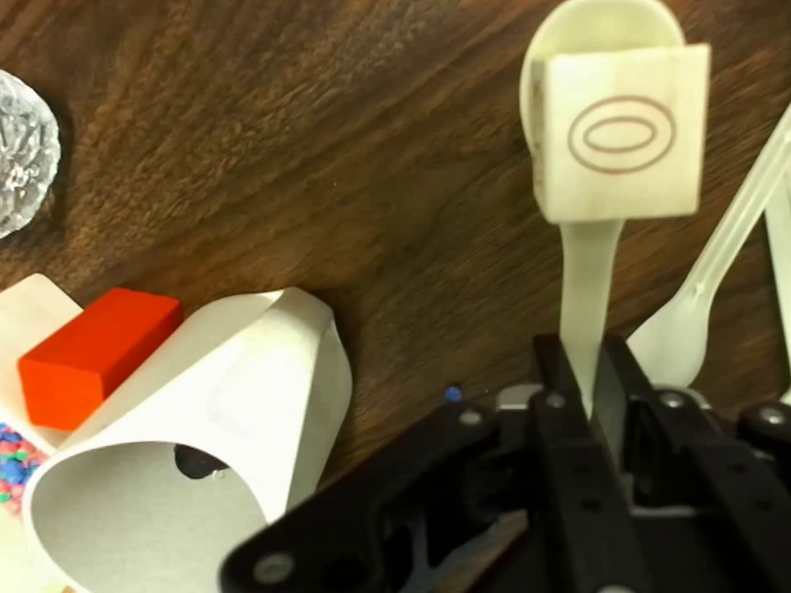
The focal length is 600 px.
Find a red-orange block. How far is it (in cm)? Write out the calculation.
Location: (100, 355)
Endpoints: (27, 414), (148, 293)
Span in the image = √((148 − 27)² + (414 − 293)²) = 171 px
Actual span ≈ 6.4 cm
Distance from the camera = focal length × actual span / span in the image = 600 × 6.4 / 171 = 22.5 cm
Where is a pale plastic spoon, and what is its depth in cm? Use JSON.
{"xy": [587, 284], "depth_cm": 16.1}
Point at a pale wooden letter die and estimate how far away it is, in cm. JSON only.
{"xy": [623, 136], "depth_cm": 12.5}
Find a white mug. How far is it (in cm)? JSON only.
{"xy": [230, 371], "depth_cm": 17.5}
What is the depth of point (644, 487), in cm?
13.0
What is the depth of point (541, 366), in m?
0.153
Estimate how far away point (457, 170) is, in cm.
23.0
